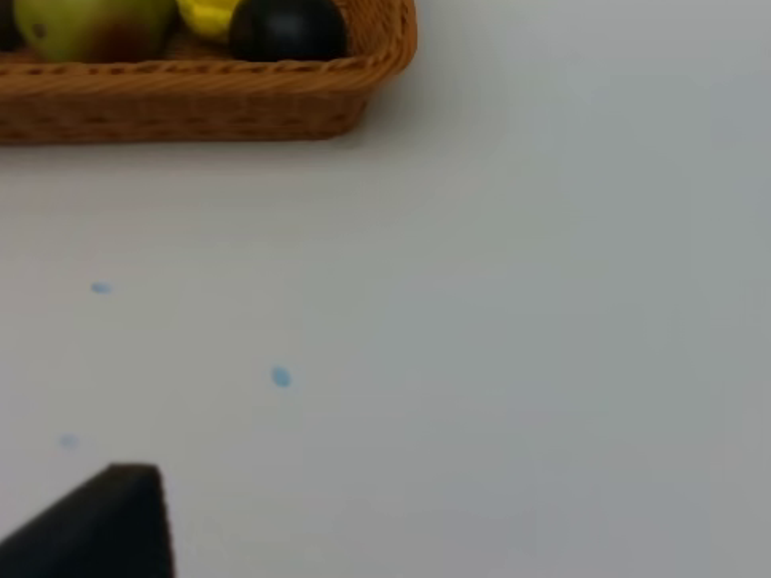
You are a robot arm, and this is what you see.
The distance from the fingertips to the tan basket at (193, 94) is 41 cm.
